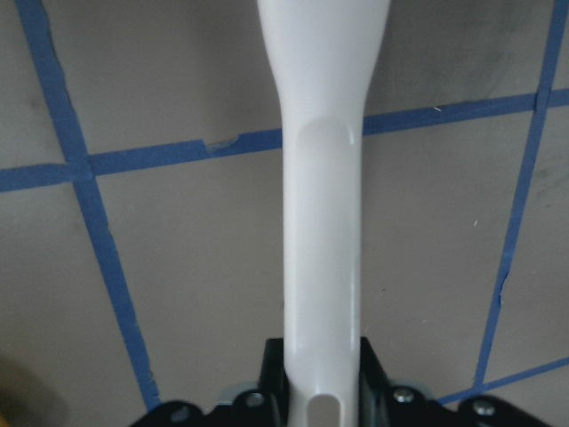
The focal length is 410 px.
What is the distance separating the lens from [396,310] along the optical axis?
0.898ft

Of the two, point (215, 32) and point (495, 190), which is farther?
point (495, 190)

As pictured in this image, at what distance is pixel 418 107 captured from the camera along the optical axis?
21.2 cm

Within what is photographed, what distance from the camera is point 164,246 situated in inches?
8.21

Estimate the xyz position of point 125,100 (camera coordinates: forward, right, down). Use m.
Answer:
(0.174, -0.067, -0.048)

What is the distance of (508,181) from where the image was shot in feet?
0.822

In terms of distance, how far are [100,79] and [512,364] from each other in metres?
0.361

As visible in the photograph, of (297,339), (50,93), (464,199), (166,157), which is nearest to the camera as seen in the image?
(297,339)

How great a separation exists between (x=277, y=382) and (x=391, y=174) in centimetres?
13.8

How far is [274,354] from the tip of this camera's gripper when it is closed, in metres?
0.026

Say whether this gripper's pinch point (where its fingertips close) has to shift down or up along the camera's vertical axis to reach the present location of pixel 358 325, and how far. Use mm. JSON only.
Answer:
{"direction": "up", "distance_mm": 23}

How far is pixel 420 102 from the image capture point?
0.211 meters

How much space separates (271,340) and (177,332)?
98 mm

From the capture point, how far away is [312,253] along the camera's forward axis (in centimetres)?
12.4

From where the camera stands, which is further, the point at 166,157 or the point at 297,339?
the point at 166,157

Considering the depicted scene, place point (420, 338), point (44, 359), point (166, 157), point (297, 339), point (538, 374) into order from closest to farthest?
point (297, 339), point (166, 157), point (44, 359), point (420, 338), point (538, 374)

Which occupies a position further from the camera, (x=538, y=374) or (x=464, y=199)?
(x=538, y=374)

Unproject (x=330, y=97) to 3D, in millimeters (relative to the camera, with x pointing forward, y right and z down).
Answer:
(119, 13, -34)

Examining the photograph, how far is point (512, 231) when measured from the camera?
271 millimetres

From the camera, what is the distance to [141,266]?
21.0cm

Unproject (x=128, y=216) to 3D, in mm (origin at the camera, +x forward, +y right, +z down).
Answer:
(196, -75, 1)

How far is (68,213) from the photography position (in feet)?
0.617

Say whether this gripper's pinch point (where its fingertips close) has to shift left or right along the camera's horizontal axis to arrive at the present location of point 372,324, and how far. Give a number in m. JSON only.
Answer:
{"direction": "right", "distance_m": 0.045}

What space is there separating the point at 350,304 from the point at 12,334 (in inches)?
7.07

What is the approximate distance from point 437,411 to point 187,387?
7.23 inches

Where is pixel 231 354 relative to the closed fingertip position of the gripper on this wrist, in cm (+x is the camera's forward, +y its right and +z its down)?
(9.2, -4.5, 2.8)

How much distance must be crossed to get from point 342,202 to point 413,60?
11.4cm
